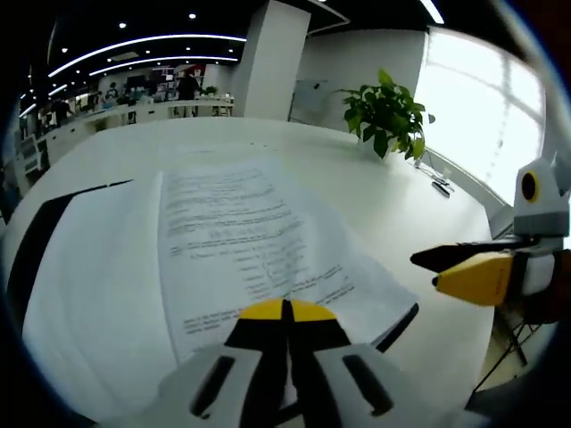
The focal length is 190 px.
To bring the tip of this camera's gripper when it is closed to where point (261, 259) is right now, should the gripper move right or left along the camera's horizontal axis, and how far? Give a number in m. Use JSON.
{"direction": "left", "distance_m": 0.024}

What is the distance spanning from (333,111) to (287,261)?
303.7cm

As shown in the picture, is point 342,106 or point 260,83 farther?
point 342,106

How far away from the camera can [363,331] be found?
0.102 metres

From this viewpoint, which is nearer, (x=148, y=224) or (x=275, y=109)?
(x=148, y=224)

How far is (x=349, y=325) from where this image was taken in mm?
107

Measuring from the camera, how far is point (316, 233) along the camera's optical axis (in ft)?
0.624

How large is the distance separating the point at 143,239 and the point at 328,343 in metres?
0.166

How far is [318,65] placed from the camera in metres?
2.615

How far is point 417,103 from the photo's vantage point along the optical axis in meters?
0.495

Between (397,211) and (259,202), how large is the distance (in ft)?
0.827

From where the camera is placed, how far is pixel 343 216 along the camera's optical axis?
24.7 cm

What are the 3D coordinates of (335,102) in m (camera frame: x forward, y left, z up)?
(2.498, -0.763, 1.754)

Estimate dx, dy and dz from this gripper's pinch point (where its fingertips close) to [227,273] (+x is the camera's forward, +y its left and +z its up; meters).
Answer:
(0.014, 0.048, 0.014)

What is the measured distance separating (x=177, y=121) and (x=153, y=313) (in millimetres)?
831

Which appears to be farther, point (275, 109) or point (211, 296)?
point (275, 109)

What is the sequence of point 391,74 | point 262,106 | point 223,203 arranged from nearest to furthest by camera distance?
point 223,203 → point 391,74 → point 262,106

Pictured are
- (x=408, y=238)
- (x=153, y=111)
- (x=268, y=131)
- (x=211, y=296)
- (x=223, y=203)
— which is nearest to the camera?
(x=211, y=296)

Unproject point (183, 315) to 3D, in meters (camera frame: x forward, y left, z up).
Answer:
(0.093, 0.066, -0.064)

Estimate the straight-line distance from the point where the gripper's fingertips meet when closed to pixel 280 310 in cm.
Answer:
2.5

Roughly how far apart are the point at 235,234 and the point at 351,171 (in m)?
0.355

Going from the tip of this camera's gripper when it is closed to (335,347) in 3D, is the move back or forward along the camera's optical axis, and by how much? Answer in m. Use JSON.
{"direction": "back", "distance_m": 0.055}

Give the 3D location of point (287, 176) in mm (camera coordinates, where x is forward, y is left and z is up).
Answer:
(307, -1, 61)

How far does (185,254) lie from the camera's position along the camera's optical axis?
13.3 cm

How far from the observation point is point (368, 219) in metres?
0.256

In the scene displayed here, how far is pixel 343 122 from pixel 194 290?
9.589 ft

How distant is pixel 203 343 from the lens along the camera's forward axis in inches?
3.23
